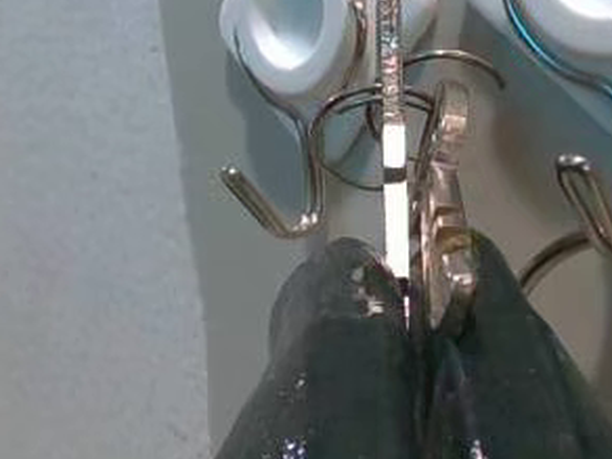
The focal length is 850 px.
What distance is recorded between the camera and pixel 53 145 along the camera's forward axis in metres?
0.229

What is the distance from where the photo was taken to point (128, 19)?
0.635 feet

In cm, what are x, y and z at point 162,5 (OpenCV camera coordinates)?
(-3.1, -4.8, 18.3)

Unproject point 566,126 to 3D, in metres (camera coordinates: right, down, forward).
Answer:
(0.035, -0.014, 0.111)

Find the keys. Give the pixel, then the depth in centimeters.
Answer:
[397,204], 9.9 centimeters

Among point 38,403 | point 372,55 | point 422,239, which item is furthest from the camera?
point 38,403

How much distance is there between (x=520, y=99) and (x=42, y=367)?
0.185m

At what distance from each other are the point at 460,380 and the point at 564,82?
0.050 m

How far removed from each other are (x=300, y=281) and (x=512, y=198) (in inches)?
1.70

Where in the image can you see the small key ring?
[372,120]

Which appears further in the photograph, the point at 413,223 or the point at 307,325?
the point at 413,223

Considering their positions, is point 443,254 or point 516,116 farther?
point 516,116

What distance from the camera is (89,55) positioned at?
0.685 ft

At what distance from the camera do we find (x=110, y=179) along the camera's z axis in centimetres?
20.9

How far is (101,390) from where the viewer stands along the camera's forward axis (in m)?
0.229

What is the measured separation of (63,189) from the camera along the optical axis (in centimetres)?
22.7

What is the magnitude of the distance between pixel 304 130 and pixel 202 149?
0.044 m

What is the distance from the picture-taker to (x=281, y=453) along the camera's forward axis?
0.214ft

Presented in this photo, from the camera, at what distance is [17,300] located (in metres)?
0.261
